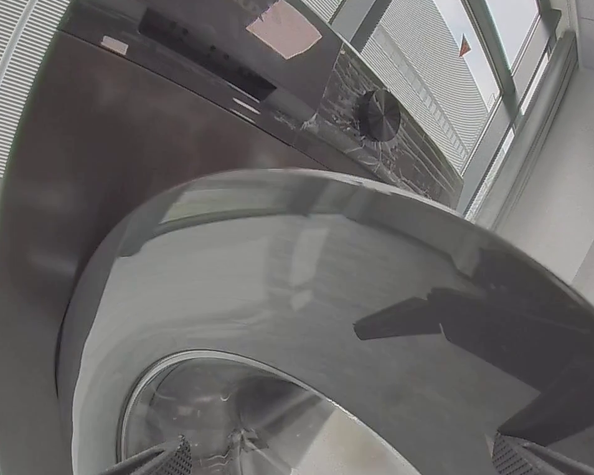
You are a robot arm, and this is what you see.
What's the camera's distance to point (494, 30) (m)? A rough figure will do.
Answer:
1.5 meters.
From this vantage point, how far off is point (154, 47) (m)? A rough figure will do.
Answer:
0.2 meters.
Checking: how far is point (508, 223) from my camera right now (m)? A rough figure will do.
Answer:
2.3 meters.
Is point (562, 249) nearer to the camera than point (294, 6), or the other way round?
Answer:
Point (294, 6).
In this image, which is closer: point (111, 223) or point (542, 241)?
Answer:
Point (111, 223).
